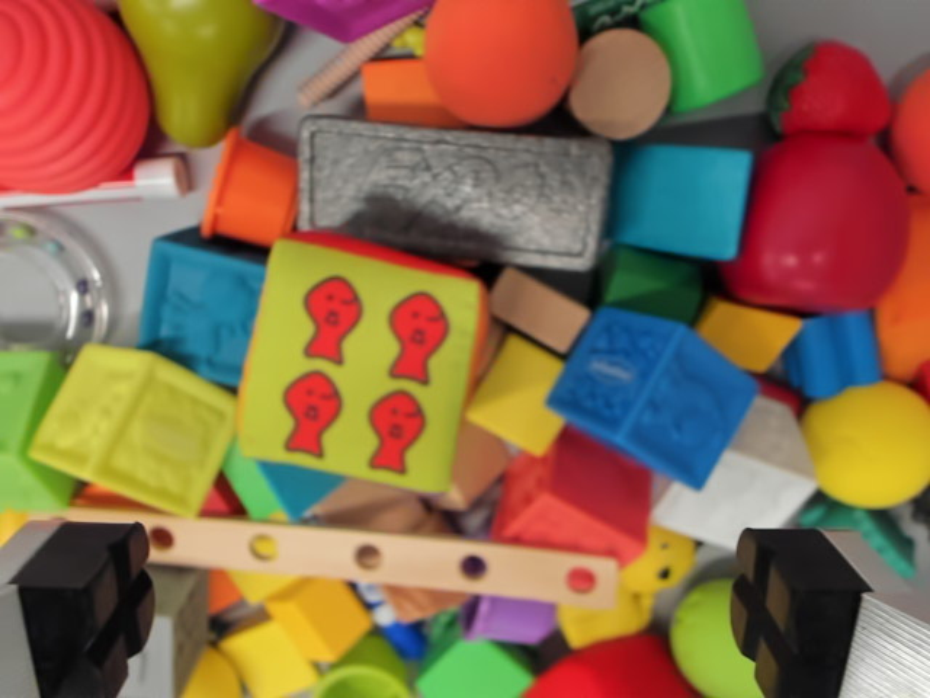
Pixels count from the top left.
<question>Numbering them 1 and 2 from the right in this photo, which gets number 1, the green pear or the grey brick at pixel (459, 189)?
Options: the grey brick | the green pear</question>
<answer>the grey brick</answer>
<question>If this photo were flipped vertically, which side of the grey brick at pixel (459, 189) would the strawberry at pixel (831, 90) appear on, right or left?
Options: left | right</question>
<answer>right</answer>
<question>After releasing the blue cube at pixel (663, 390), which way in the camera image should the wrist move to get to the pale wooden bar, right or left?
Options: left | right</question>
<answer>left</answer>
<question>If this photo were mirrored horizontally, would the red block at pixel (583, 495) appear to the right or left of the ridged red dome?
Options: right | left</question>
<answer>left</answer>
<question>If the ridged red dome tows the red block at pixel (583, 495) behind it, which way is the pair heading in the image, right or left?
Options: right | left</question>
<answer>left</answer>
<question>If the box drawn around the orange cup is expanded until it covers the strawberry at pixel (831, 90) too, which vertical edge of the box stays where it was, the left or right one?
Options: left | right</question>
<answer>left</answer>
